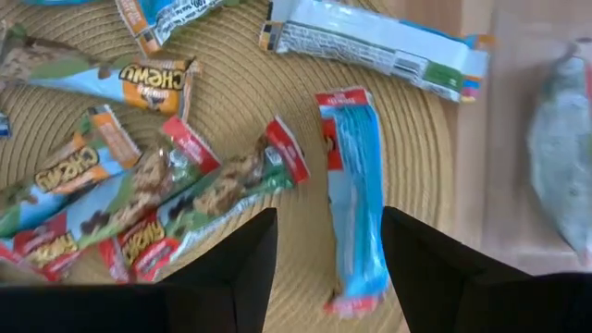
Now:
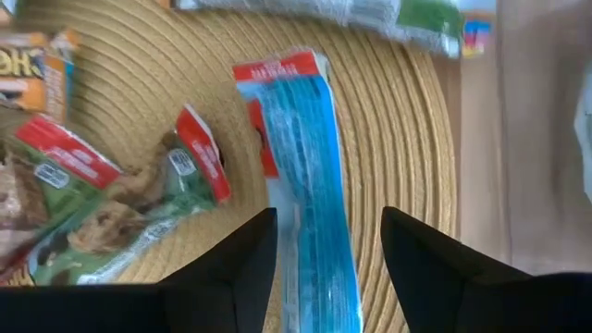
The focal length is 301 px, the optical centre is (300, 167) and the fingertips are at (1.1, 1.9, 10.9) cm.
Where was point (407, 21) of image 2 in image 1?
[428, 77]
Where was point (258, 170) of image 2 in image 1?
[320, 165]
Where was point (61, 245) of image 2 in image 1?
[188, 206]
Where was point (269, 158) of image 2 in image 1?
[337, 156]
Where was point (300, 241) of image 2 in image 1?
[357, 212]
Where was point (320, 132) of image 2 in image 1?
[371, 142]
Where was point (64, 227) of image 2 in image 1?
[187, 194]
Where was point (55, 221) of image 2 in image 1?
[176, 190]
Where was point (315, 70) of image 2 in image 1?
[366, 102]
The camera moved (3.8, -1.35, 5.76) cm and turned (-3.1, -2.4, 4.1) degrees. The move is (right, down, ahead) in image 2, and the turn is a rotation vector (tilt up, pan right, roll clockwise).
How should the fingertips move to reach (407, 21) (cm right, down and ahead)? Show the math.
In image 1: (428, 77)
Lens distortion: small
With the camera's turn undone = (428, 77) rotated by (3.1, 2.4, -4.1) degrees = (438, 47)
Parallax in x = 438 − 407 = 31 px
Pixels from centre = 438 − 300 = 138 px
Depth = (focal length × move right − pixels from centre × move ahead) / parallax = (301 × 3.8 − 138 × 5.76) / 31 = (1143.8 − 794.88) / 31 = 348.92 / 31 = 11.3 cm
Right of the camera = (x − centre x) × depth / focal length = (407 − 300) × 11.3 / 301 = 4.0 cm
Down from the camera = (y − centre y) × depth / focal length = (21 − 167) × 11.3 / 301 = -5.5 cm
Offset = (right, down, depth) − fingertips = (4.0, -5.5, 11.3) − (1.1, 1.9, 10.9) = (2.9, -7.4, 0.4) cm
If I closed now, would that point be between the fingertips? no
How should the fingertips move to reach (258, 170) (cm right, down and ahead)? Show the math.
In image 1: (320, 165)
Lens distortion: small
With the camera's turn undone = (320, 165) rotated by (3.1, 2.4, -4.1) degrees = (332, 147)
Parallax in x = 332 − 258 = 74 px
Pixels from centre = 332 − 300 = 32 px
Depth = (focal length × move right − pixels from centre × move ahead) / parallax = (301 × 3.8 − 32 × 5.76) / 74 = (1143.8 − 184.32) / 74 = 959.48 / 74 = 13.0 cm
Right of the camera = (x − centre x) × depth / focal length = (258 − 300) × 13.0 / 301 = -1.8 cm
Down from the camera = (y − centre y) × depth / focal length = (170 − 167) × 13.0 / 301 = 0.1 cm
Offset = (right, down, depth) − fingertips = (-1.8, 0.1, 13.0) − (1.1, 1.9, 10.9) = (-2.9, -1.8, 2.1) cm
If I closed now, would that point be between the fingertips? no
